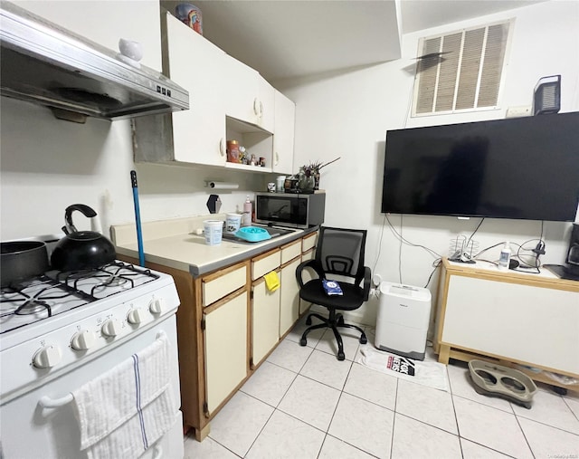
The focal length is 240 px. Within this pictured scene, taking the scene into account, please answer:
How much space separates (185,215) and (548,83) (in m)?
2.59

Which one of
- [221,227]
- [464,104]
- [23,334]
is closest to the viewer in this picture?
[23,334]

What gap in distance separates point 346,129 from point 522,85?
1.26 metres

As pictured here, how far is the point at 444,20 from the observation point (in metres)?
1.83

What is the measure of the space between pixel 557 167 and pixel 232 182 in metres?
2.37

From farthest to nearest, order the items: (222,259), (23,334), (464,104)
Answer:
(464,104), (222,259), (23,334)

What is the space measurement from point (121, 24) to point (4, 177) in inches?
31.6

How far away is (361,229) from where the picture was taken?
2.30 metres

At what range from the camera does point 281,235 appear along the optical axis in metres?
1.78

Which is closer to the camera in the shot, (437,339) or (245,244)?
(245,244)

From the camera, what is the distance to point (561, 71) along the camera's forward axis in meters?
1.64

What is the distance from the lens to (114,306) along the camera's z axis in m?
0.77

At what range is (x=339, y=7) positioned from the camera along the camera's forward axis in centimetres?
143

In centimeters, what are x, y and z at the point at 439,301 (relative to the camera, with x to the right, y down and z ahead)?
(126, 60, 204)

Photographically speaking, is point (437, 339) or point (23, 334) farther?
point (437, 339)

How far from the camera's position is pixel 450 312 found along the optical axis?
70.3 inches

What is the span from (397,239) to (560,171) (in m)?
1.12

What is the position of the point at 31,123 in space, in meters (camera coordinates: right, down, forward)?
(-1.10, -0.45, 1.03)

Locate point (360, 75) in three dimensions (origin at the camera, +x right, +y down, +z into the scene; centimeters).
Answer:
(64, -139, 219)

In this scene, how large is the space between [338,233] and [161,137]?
1.56 meters

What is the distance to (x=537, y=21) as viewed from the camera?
1.66 m

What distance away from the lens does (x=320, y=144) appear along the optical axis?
2420 millimetres

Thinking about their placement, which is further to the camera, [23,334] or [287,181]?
[287,181]
